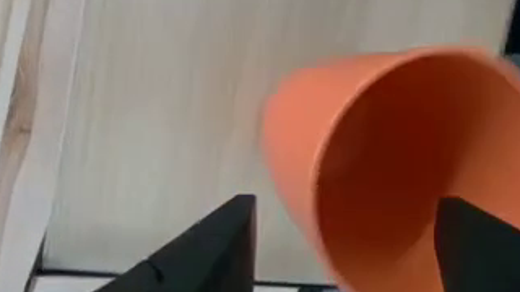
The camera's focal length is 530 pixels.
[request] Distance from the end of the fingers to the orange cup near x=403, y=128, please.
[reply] 11.0 cm away.
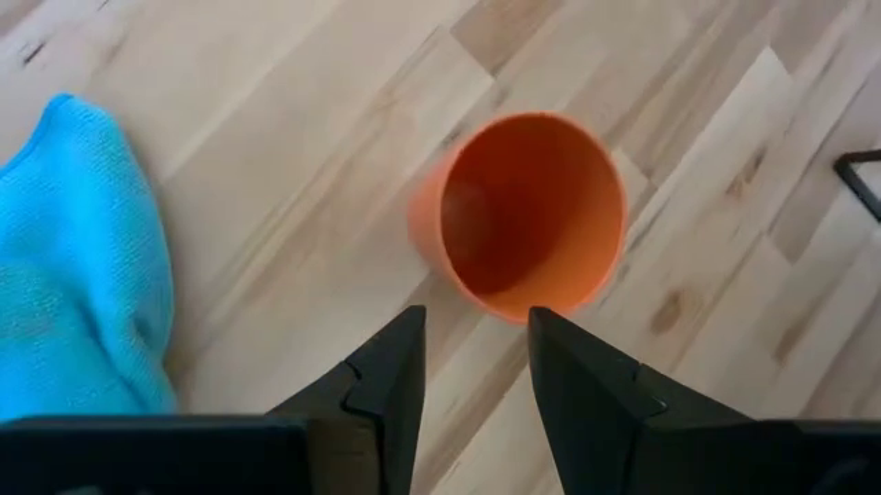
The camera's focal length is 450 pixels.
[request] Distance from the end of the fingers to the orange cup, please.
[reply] 14.7 cm away.
